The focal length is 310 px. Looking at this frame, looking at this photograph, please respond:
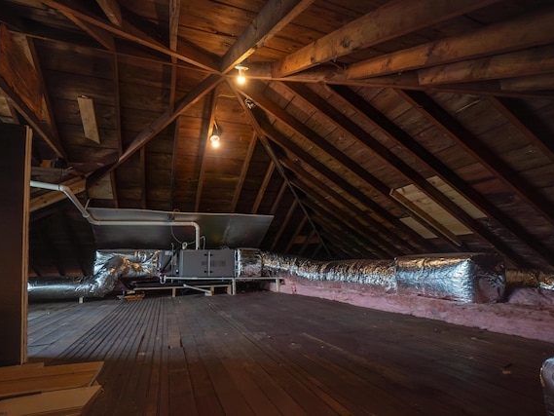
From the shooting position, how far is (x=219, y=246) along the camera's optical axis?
602 cm

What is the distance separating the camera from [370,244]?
5554mm

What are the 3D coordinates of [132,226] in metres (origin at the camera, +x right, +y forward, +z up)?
(-2.38, 5.03, -0.31)

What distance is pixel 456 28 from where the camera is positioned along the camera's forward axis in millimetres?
1899

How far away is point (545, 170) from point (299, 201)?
11.1ft

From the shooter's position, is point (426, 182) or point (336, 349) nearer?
point (336, 349)

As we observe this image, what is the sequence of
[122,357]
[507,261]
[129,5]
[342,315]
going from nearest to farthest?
[122,357]
[129,5]
[342,315]
[507,261]

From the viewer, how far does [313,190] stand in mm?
4982

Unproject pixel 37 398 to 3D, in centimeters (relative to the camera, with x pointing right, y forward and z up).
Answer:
(-93, 119, -74)

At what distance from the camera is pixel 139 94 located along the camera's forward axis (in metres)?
3.32

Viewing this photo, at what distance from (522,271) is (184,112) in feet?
13.7

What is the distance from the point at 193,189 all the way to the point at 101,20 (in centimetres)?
312

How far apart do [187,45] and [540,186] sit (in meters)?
3.30

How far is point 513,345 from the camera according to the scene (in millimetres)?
1875

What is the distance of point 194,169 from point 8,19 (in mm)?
2603

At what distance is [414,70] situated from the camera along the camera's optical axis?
228 cm

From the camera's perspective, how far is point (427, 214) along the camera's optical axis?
3871 mm

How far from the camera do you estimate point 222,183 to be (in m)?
5.02

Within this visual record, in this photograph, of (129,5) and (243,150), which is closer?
(129,5)

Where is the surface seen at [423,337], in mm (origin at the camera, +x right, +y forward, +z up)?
(1013, 2121, -899)

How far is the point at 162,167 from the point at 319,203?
8.28 ft

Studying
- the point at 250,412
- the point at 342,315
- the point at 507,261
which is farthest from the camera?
the point at 507,261

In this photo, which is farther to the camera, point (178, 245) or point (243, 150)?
point (178, 245)
